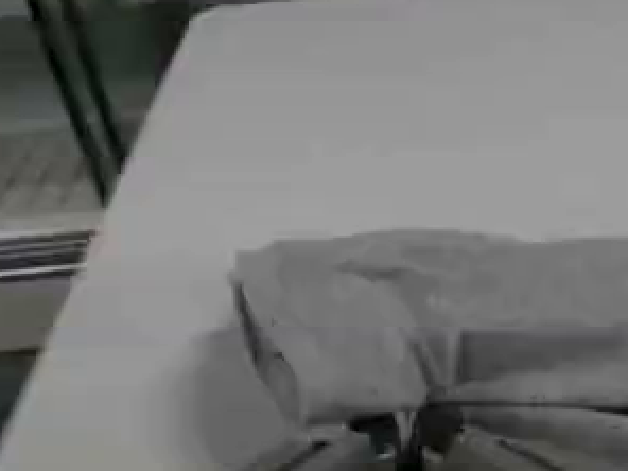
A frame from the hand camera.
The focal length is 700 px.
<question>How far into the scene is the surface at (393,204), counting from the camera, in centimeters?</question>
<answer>Looking through the camera, the surface at (393,204) is about 33.6 centimeters away.</answer>
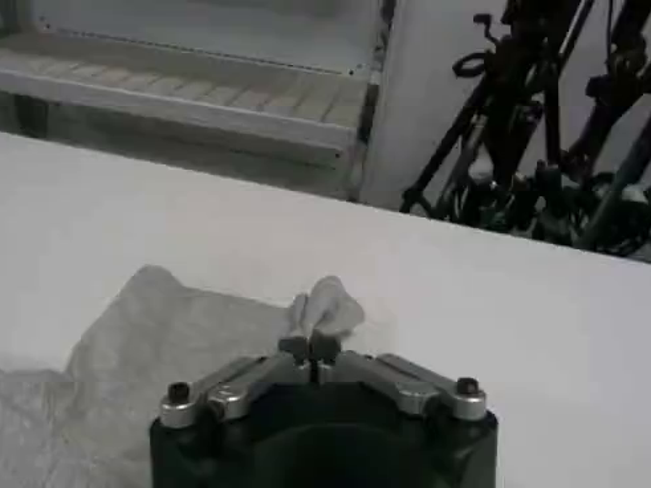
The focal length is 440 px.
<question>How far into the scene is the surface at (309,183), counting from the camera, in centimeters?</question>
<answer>Looking through the camera, the surface at (309,183) is about 114.6 centimeters away.</answer>
